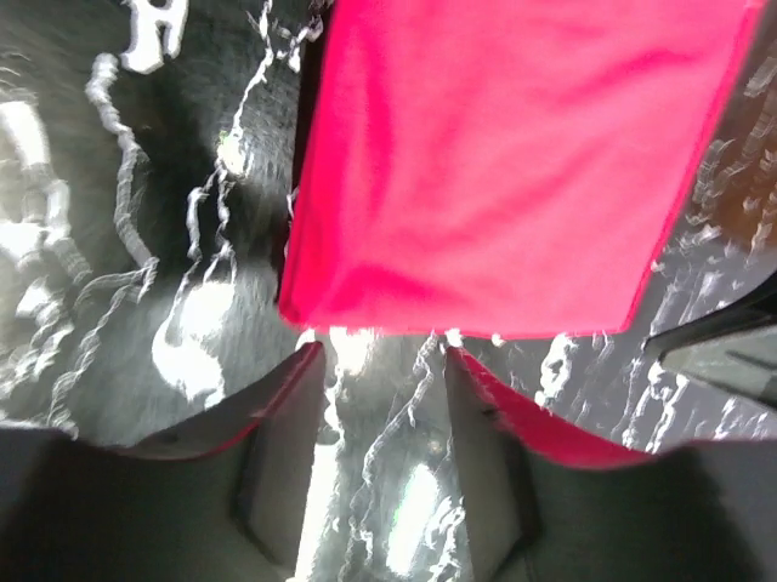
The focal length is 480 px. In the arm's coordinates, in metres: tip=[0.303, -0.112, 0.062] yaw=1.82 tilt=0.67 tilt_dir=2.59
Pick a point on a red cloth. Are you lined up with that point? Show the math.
Red cloth: pixel (505, 148)
Spot straight below the gripper: (332, 307)
Offset right in the picture ≈ 0.082 m
Offset up in the picture ≈ 0.054 m
Picture right, in the arm's axes = (cos(yaw), sin(yaw)) = (cos(1.82), sin(1.82)) = (-0.247, 0.969)
Picture up, in the arm's axes = (-sin(yaw), cos(yaw)) = (-0.969, -0.247)
Move = offset right × picture right + offset up × picture up = 0.082 × (-0.247, 0.969) + 0.054 × (-0.969, -0.247) = (-0.073, 0.066) m
New position = tip + move = (0.303, -0.112) + (-0.073, 0.066) = (0.230, -0.046) m
Distance to move = √((-0.073)² + 0.066²) = 0.098 m
Lined up (within 0.02 m)? 0.098 ≥ 0.02, so no
